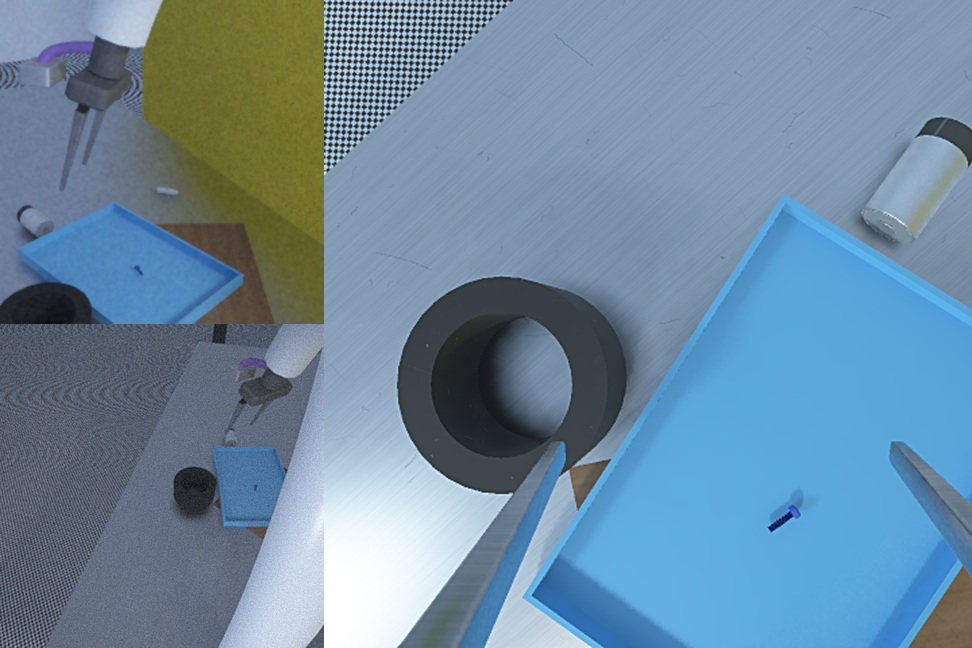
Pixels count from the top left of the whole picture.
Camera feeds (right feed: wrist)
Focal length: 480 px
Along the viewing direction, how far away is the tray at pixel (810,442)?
276 mm.

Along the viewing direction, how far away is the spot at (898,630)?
259 mm.

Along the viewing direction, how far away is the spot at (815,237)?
278 mm.

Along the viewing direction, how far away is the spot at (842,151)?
279 mm.

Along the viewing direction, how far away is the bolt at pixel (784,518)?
272 mm.

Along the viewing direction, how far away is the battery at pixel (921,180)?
241 mm.

